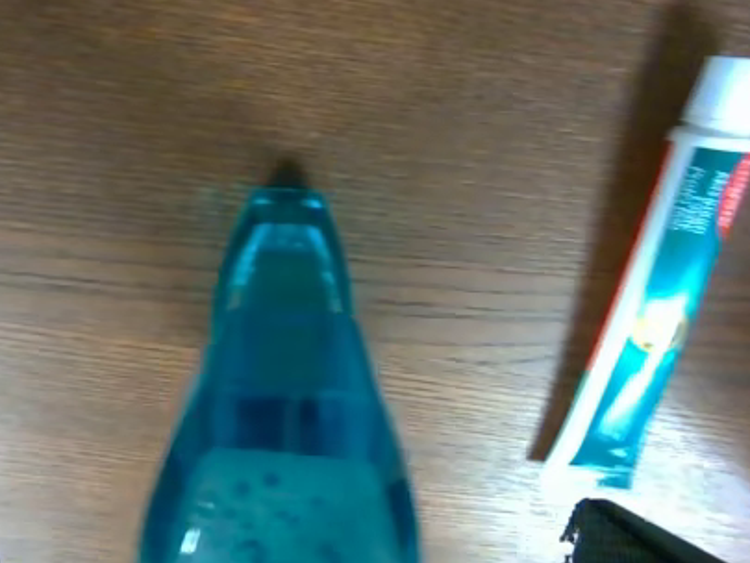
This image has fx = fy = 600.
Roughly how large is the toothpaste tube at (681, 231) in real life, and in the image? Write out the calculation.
Real span ~ 13.8 cm
Endpoints: (589, 477), (747, 59)
Apparent span = sqrt((747 - 589)**2 + (477 - 59)**2) = 447 px
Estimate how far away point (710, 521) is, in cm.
23.6
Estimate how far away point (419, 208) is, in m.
0.187
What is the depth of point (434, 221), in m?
0.188
